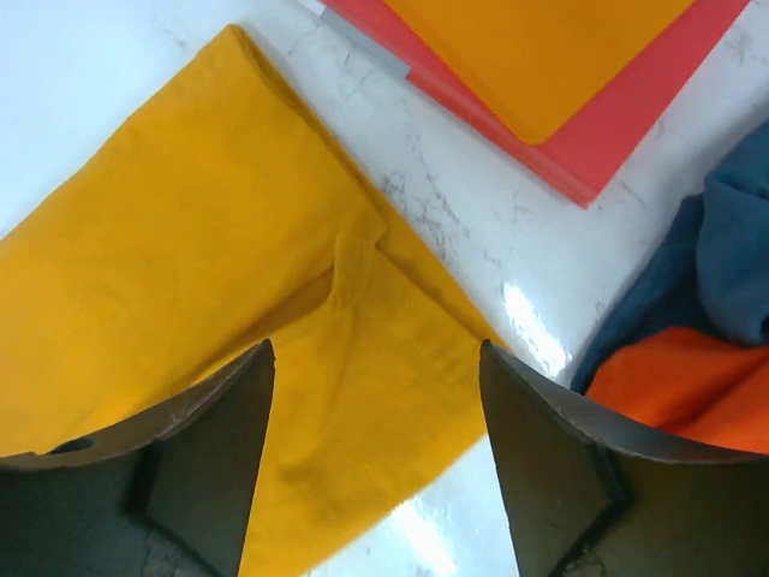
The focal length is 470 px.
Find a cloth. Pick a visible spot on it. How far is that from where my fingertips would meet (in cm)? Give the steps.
Where the fingertips would meet: pixel (376, 355), depth ≈ 14.9 cm
Cloth: pixel (220, 228), depth ≈ 21.0 cm
Forward = object depth − fingertip depth = 21.0 − 14.9 = 6.1 cm
Right of the fingertips ≈ -7.0 cm
Down from the fingertips ≈ -4.8 cm
Total distance = √(forward² + right² + down²) = √(6.1² + (-7.0)² + (-4.8)²) = 10.5 cm
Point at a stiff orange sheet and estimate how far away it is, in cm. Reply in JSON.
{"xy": [535, 59], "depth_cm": 17.3}
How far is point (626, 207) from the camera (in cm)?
19.3
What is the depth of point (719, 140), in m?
0.187
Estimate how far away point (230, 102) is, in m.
0.202
